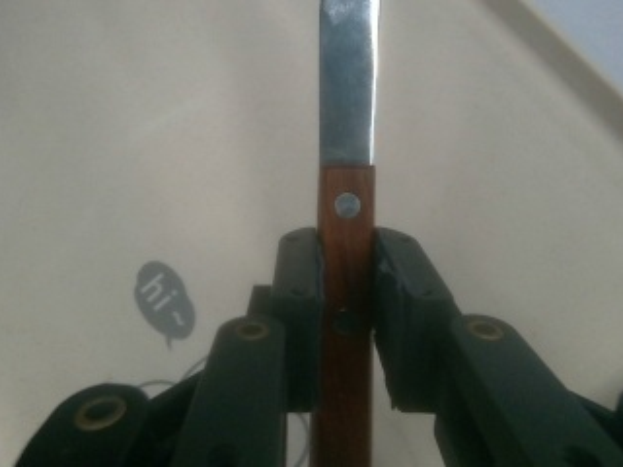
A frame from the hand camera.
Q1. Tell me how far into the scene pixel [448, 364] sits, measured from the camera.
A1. approx. 6.7 cm

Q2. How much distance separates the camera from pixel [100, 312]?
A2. approx. 15.9 cm

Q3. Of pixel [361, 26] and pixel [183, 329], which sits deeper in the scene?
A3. pixel [183, 329]

